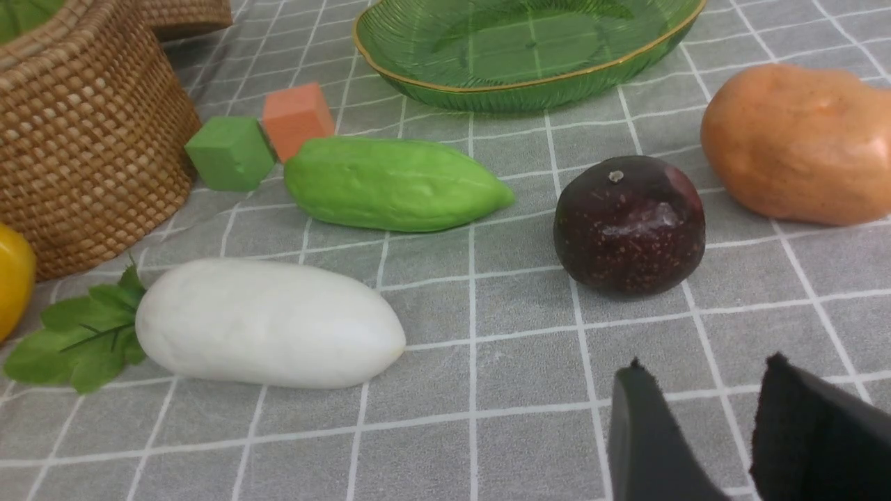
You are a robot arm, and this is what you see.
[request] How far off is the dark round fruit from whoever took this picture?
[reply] The dark round fruit sits 253 mm from the camera.
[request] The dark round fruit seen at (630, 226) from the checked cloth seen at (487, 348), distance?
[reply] The estimated distance from the checked cloth to the dark round fruit is 81 mm.
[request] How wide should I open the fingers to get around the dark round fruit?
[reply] The dark round fruit is roughly 62 mm across.
